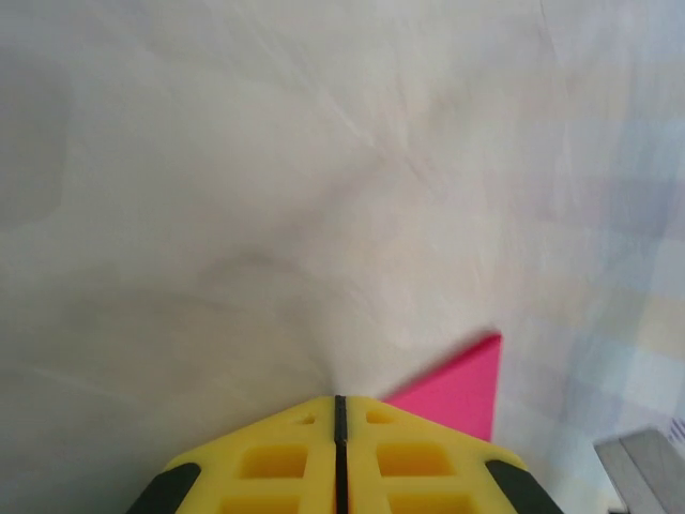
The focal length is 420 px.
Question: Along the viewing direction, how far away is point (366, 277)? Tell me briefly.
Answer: 93 mm from the camera.

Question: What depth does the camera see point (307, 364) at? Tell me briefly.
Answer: Depth: 86 mm.

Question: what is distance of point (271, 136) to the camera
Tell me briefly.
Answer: Maybe 70 mm.

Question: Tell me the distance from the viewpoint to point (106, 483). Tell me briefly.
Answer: 63 mm.

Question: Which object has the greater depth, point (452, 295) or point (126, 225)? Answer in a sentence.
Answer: Point (452, 295) is further away.

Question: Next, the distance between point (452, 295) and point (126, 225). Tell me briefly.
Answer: Roughly 87 mm in a straight line.

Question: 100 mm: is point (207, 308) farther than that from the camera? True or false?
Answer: False.

